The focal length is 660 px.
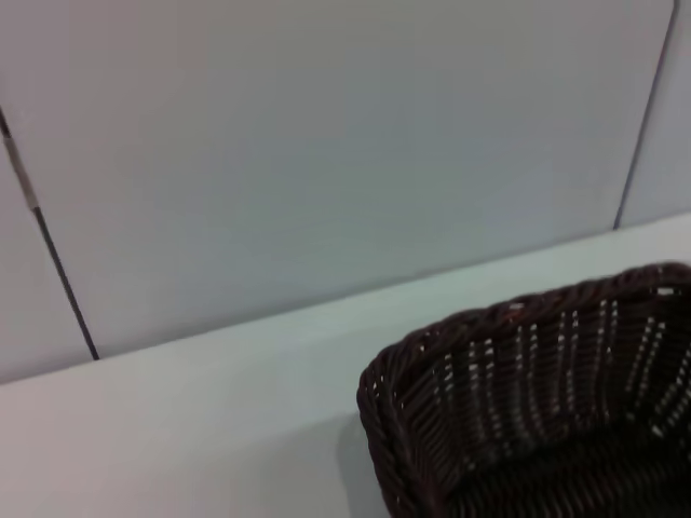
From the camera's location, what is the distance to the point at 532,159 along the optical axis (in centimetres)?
55.9

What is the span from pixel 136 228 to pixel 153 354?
12.0 centimetres

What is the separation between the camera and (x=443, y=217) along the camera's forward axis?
0.57 metres

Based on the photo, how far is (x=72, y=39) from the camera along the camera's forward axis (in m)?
0.39

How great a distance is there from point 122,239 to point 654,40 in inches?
17.25

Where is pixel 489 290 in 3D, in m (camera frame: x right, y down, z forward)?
(0.134, 0.026, 0.582)

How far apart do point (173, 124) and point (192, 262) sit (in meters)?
0.12

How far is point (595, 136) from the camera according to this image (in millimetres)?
565

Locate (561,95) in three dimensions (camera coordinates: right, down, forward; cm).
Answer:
(17.8, -13.3, 52.9)

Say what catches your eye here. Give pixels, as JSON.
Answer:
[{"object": "brown basket", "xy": [539, 399]}]

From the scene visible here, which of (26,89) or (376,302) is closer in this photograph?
(26,89)

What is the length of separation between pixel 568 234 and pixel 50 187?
1.479ft

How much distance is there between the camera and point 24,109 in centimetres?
40.4

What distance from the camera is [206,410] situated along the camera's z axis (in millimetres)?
492

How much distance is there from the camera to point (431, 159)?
525mm

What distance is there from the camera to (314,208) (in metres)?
0.52
